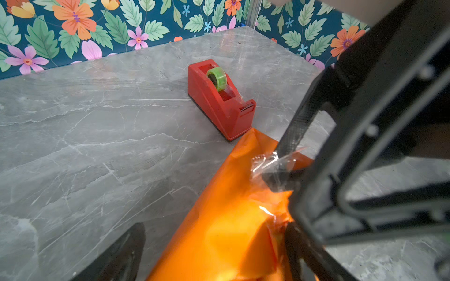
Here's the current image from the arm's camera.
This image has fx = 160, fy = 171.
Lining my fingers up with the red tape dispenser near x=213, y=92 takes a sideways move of 0.8 centimeters left.
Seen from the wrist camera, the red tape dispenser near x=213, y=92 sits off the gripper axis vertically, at 3.4 centimeters up.
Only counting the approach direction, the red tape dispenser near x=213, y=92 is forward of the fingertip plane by 22.2 centimeters.
